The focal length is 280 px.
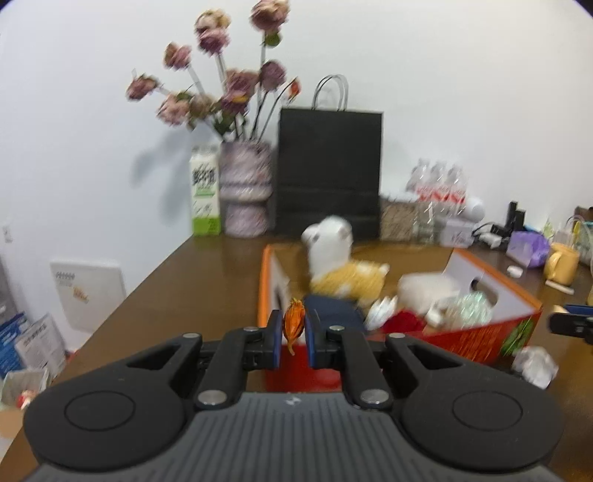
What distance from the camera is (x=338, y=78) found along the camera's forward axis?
2.122 ft

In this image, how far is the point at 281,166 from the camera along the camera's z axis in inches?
25.44

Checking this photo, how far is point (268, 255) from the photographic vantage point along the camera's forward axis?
0.381 m

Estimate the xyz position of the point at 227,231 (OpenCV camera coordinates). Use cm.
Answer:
(-17.8, -4.2, 71.9)

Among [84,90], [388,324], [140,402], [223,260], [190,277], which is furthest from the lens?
[84,90]

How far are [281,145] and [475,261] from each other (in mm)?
490

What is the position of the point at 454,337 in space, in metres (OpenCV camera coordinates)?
(0.147, 0.082, 0.214)

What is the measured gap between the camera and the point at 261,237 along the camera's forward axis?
2.284ft

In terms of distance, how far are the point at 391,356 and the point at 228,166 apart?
632 millimetres

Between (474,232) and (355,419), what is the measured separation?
0.888 m

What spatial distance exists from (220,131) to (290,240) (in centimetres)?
32.1

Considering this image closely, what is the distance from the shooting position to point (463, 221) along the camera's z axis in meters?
0.697

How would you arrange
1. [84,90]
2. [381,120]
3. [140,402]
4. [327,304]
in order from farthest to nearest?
1. [84,90]
2. [381,120]
3. [327,304]
4. [140,402]

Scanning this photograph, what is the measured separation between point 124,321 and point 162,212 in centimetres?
54.4

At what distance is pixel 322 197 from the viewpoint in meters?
0.666

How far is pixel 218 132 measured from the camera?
1.982 ft

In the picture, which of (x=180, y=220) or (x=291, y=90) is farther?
(x=180, y=220)

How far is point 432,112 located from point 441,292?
0.609 m

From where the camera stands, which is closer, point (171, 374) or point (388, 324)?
point (171, 374)

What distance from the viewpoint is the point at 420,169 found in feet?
2.355

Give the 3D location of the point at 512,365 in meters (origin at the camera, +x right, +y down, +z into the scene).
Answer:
(0.233, 0.126, 0.206)

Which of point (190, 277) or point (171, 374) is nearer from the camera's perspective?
point (171, 374)

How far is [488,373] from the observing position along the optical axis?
0.190 feet
